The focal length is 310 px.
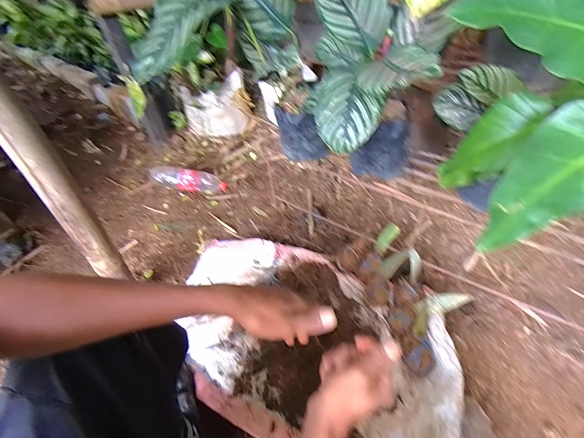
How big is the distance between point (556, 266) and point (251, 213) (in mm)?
1001

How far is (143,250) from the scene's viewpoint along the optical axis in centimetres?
110.1

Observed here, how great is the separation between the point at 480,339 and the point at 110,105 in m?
2.263

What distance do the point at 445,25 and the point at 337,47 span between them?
0.931 ft

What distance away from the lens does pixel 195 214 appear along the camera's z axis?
122.7 centimetres

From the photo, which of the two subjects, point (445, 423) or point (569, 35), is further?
point (445, 423)

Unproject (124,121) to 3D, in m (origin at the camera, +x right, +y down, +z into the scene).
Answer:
(-1.044, -0.605, 1.907)

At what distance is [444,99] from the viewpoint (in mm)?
638

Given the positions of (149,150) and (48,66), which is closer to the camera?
(149,150)

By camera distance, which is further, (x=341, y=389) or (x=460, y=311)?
(x=460, y=311)

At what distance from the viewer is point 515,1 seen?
1.047 feet

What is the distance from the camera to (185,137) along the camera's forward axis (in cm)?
171.3

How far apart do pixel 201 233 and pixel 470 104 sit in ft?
3.033

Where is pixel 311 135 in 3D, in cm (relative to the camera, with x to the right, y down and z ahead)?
(5.4, -22.9, 83.6)

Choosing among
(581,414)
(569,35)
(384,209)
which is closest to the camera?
(569,35)

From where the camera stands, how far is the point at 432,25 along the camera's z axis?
1.951 ft

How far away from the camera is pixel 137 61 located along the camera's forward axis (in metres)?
0.682

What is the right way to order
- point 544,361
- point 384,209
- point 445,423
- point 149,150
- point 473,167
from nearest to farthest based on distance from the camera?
point 473,167 → point 445,423 → point 544,361 → point 384,209 → point 149,150

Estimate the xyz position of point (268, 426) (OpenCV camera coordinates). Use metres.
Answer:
(-0.050, 0.448, 0.662)

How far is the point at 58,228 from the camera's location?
1.168m

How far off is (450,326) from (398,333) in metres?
0.143

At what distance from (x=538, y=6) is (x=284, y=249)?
0.807 m

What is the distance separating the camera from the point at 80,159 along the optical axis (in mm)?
1623
